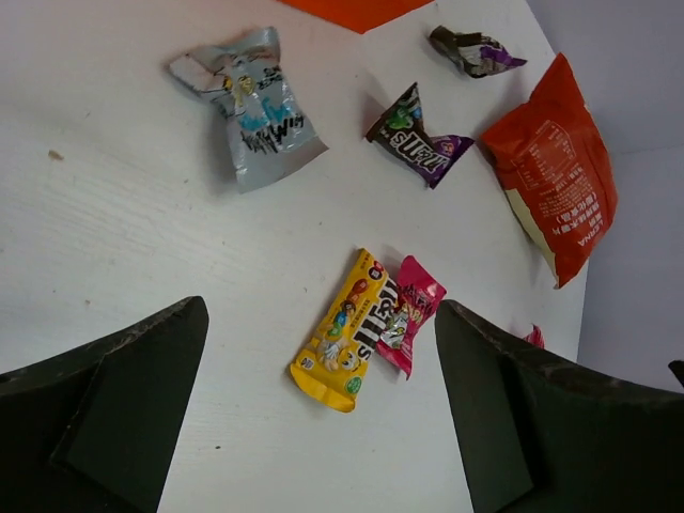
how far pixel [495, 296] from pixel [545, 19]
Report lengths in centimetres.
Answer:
43.4 centimetres
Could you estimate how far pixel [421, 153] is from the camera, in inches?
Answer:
15.2 inches
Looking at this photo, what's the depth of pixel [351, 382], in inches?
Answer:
13.0 inches
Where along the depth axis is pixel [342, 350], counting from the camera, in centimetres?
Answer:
33.0 centimetres
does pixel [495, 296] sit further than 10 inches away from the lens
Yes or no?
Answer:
yes
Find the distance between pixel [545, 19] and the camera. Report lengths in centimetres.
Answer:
62.9 centimetres
